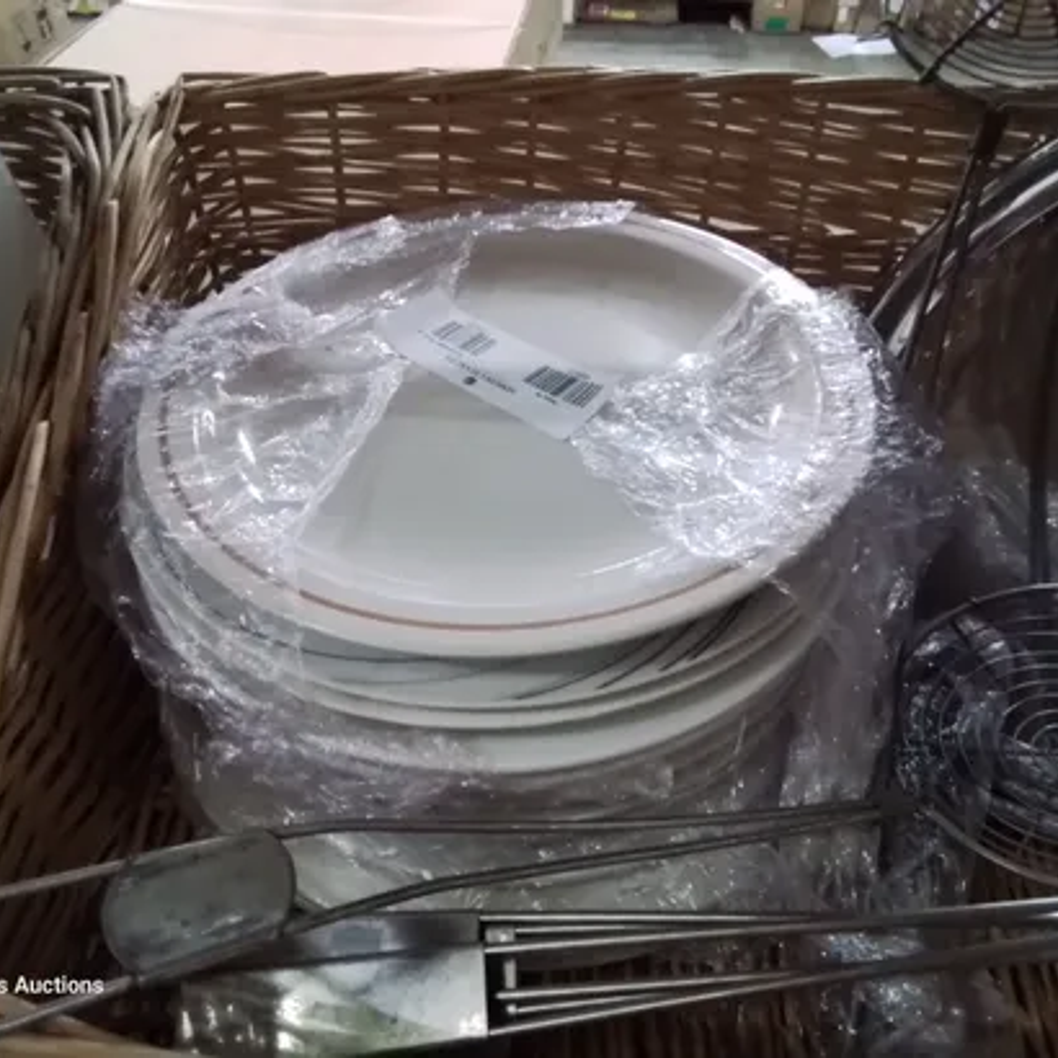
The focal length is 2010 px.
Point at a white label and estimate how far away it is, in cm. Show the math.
Position in the image: (496, 365)
Edge pixels: (385, 316), (597, 411)
Span in pixels = sqrt((597 - 385)^2 + (411 - 316)^2) = 232 px
Real span: about 8.8 cm
Distance = focal length * real span / span in pixels = 2010 * 8.8 / 232 = 76.2 cm
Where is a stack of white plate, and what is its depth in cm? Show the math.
Position in the image: (478, 589)
Edge pixels: (174, 656), (855, 491)
Span in pixels = sqrt((855 - 174)^2 + (656 - 491)^2) = 701 px
Real span: about 23.2 cm
Distance = focal length * real span / span in pixels = 2010 * 23.2 / 701 = 66.5 cm
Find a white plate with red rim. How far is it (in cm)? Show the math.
Position in the image: (481, 473)
Edge pixels: (181, 556), (873, 390)
Span in pixels = sqrt((873 - 181)^2 + (556 - 390)^2) = 712 px
Real span: about 24.8 cm
Distance = focal length * real span / span in pixels = 2010 * 24.8 / 712 = 70.0 cm
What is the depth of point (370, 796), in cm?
66.3
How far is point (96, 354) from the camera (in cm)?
73.6
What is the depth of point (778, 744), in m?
0.706
